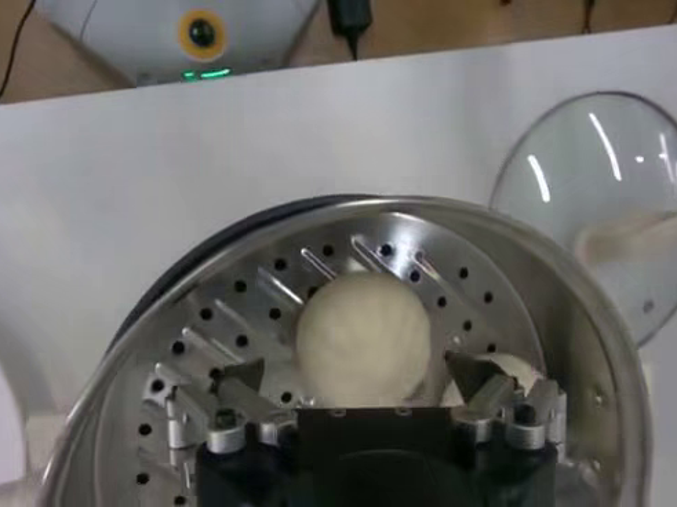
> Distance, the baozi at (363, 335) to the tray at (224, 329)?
7.7 centimeters
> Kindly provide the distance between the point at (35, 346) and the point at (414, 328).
30.8 centimeters
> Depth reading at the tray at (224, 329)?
24.6 centimeters
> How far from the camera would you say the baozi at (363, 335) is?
22.4 centimeters
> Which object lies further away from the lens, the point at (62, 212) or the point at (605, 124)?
the point at (605, 124)
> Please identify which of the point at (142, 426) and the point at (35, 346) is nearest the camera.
the point at (142, 426)
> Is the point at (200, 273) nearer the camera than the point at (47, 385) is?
yes
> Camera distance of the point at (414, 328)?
23.2 centimeters
